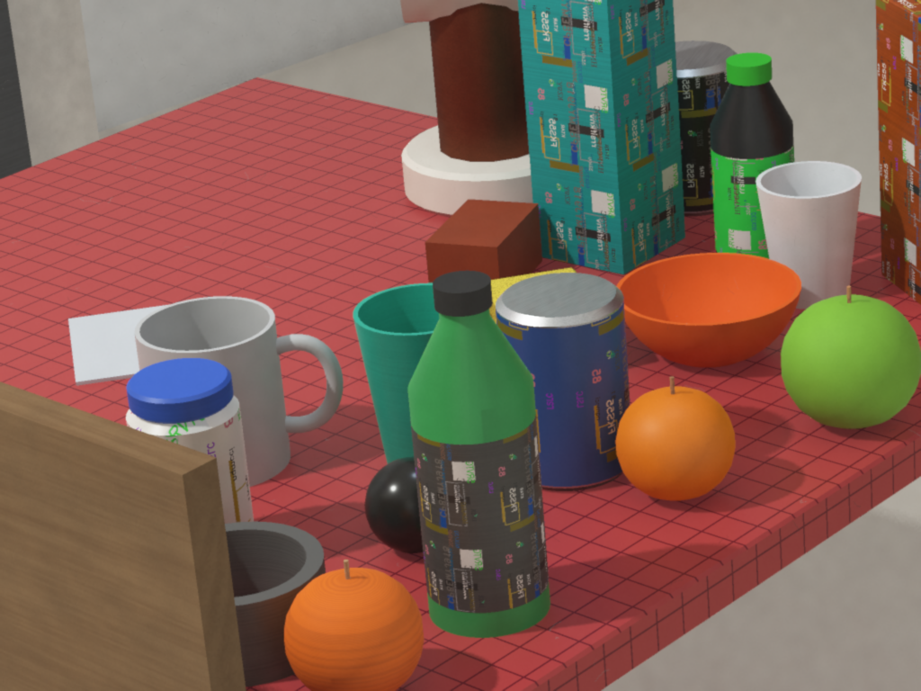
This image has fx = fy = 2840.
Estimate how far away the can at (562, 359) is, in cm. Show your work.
Real span ≈ 12.7 cm
Opposite edges: (557, 273), (571, 491)
Span in the image = √((571 − 557)² + (491 − 273)²) = 218 px
Depth = focal length × real span / span in the image = 2840 × 12.7 / 218 = 165.4 cm
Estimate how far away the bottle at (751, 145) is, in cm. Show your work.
Real span ≈ 13.5 cm
Opposite edges: (748, 53), (756, 255)
Span in the image = √((756 − 748)² + (255 − 53)²) = 202 px
Depth = focal length × real span / span in the image = 2840 × 13.5 / 202 = 189.8 cm
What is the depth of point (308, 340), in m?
1.683
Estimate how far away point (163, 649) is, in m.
1.269
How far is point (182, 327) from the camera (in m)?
1.721
